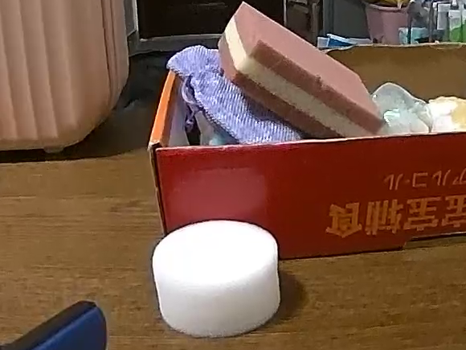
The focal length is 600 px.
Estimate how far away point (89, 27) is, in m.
0.453
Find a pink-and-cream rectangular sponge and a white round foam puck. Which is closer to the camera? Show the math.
Pink-and-cream rectangular sponge: at (286, 73), depth: about 33.9 cm
White round foam puck: at (214, 269), depth: about 27.0 cm
Compare the depths: 27.0 < 33.9
Answer: white round foam puck
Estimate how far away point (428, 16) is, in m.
2.009
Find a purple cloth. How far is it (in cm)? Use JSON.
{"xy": [206, 92], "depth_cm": 37.1}
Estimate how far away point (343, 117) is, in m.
0.362
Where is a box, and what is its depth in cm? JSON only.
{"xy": [362, 193], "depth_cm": 31.9}
